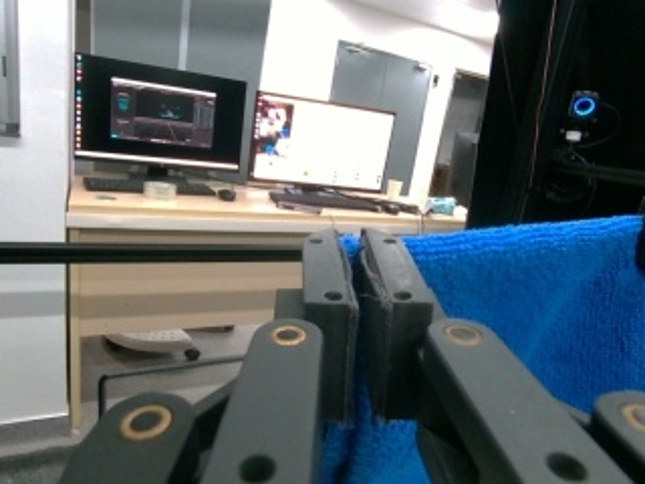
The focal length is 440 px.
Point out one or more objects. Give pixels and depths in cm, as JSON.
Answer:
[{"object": "cloth", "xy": [531, 303], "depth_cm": 15.9}]

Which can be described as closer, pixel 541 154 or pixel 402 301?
pixel 402 301

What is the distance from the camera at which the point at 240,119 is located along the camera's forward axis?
5.633 feet

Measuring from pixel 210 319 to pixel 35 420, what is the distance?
1.923ft

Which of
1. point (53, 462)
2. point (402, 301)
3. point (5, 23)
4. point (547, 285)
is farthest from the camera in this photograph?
point (53, 462)

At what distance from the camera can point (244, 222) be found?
1393 millimetres

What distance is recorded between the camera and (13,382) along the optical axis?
1205mm

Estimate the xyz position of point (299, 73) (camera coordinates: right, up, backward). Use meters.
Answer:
(-0.260, 1.852, -4.801)

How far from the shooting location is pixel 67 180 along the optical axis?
1.230m

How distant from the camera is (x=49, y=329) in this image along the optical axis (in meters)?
1.216

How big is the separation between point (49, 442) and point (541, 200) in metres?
1.752

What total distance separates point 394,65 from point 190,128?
4.363 m

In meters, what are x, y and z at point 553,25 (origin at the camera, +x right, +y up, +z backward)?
(0.700, 0.659, -1.350)

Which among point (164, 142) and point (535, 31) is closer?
point (535, 31)

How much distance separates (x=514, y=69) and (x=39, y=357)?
5.476 feet

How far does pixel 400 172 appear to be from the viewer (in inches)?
230.86

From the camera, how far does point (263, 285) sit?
154.4 centimetres

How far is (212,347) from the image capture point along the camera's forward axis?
197.6cm
